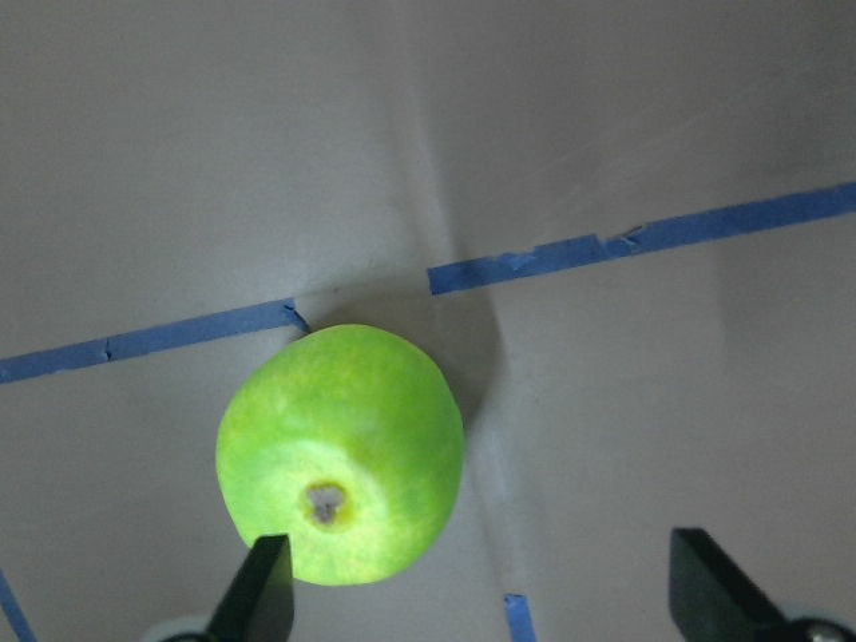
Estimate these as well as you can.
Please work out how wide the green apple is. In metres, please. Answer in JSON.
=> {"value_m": 0.076}
